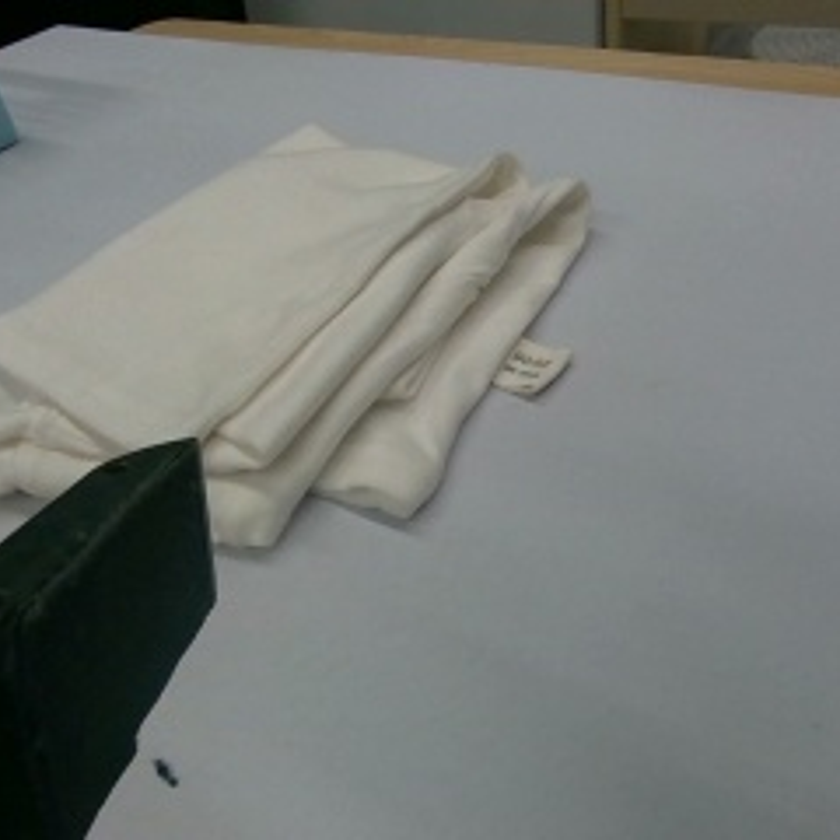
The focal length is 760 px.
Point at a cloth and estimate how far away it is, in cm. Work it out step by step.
Location: (271, 309)
Opposite edges: (8, 492), (561, 183)
Apparent size = √((561 − 8)² + (492 − 183)²) = 633 px
True size ≈ 19.9 cm
Distance = focal length × true size / apparent size = 760 × 19.9 / 633 = 23.9 cm
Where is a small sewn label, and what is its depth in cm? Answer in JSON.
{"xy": [533, 362], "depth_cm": 23.3}
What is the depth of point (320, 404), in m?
0.204
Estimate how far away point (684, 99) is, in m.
0.365
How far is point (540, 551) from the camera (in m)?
0.182
